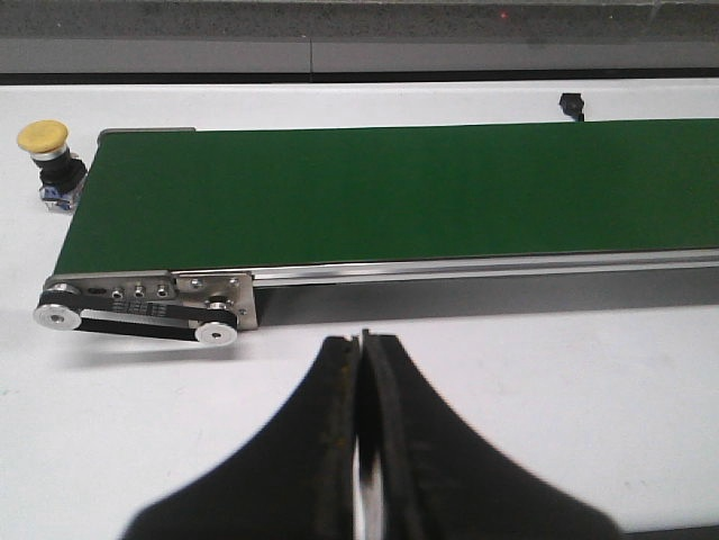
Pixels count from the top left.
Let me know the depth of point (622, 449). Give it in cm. about 37.0 cm
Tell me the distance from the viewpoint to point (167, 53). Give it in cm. about 60.8 cm
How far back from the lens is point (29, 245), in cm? about 46.8 cm
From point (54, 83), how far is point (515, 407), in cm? about 58.7 cm
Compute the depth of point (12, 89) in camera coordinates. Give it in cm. about 61.1 cm
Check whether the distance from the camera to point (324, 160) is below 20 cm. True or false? false
